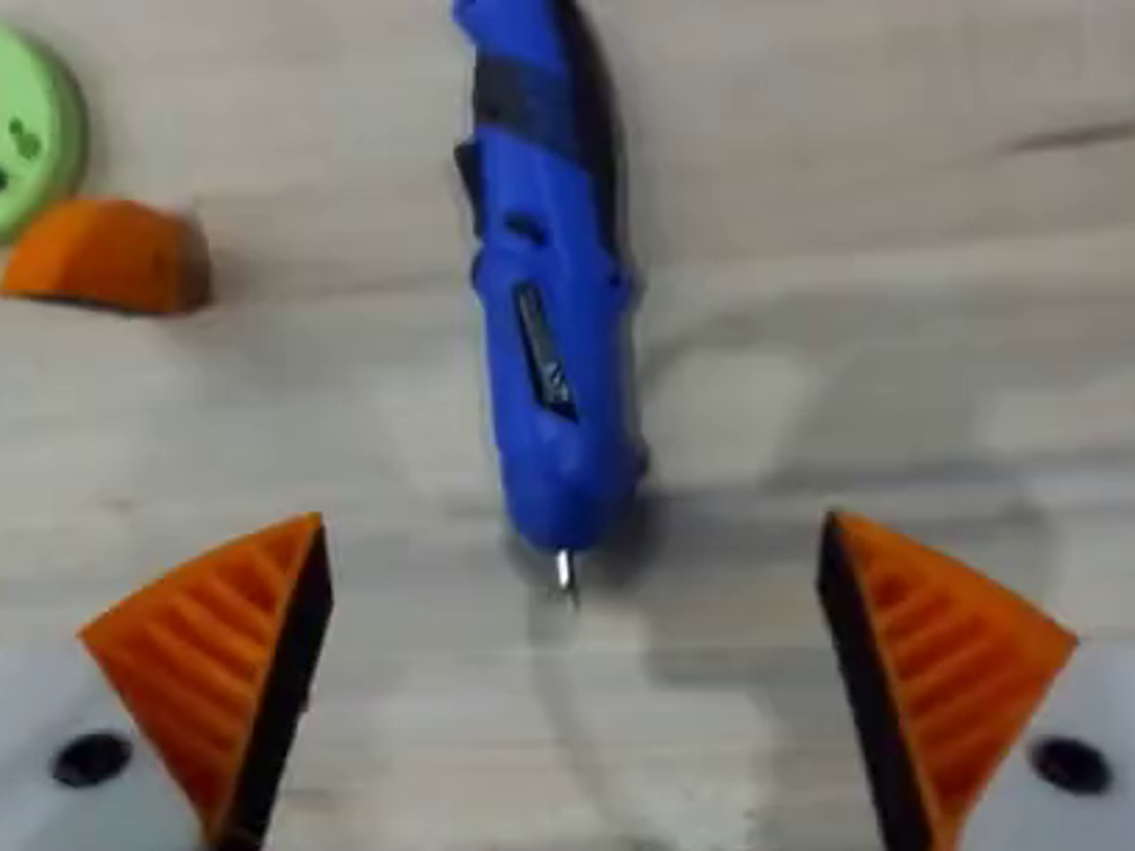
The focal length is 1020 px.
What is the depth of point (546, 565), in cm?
39.3
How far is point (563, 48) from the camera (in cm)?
34.5
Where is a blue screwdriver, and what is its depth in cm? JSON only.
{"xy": [538, 154], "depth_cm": 34.4}
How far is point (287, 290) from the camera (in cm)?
39.6
